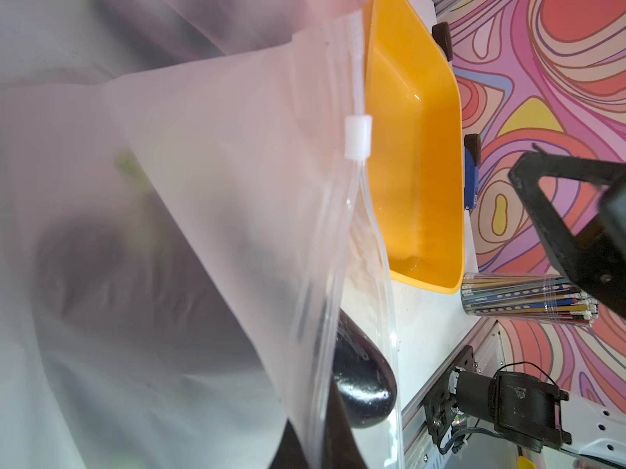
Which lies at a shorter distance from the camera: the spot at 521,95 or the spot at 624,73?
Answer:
The spot at 521,95 and the spot at 624,73 differ in depth, and the closer of them is the spot at 624,73.
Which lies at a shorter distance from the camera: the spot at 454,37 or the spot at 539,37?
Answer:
The spot at 454,37 and the spot at 539,37 differ in depth, and the closer of them is the spot at 539,37.
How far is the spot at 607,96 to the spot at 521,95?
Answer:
The estimated distance from the spot at 521,95 to the spot at 607,96 is 134 millimetres.
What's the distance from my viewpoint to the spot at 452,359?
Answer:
Seen from the camera, the spot at 452,359 lies at a depth of 482 millimetres.
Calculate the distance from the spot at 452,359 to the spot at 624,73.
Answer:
The vector from the spot at 452,359 to the spot at 624,73 has a length of 572 millimetres.
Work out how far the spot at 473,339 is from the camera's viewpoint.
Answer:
As far as I can tell, the spot at 473,339 is 554 millimetres from the camera.
